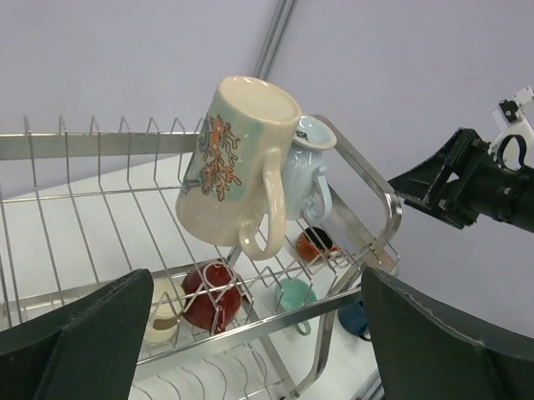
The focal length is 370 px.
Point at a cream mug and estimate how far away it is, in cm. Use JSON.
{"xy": [232, 183], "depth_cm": 32.2}
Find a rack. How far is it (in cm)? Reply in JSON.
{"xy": [29, 242], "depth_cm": 68.2}
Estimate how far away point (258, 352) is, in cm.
68.4
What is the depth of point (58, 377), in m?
0.081
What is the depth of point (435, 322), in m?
0.089
